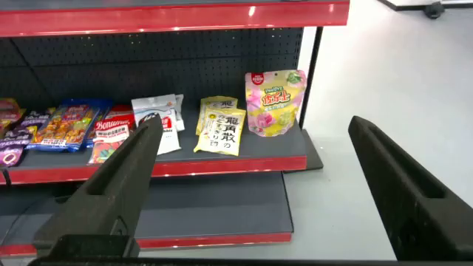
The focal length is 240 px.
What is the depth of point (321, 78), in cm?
193.8
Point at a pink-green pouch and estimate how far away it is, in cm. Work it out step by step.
Pixel: (275, 102)
Endpoints: (246, 105), (301, 101)
Size in the image = sqrt((301 - 246)**2 + (105 - 101)**2) = 55 px
True size ~ 16.6 cm
Depth = focal length * true size / size in the image = 240 * 16.6 / 55 = 72.4 cm
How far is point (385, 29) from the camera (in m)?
2.466
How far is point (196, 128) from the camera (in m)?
0.797
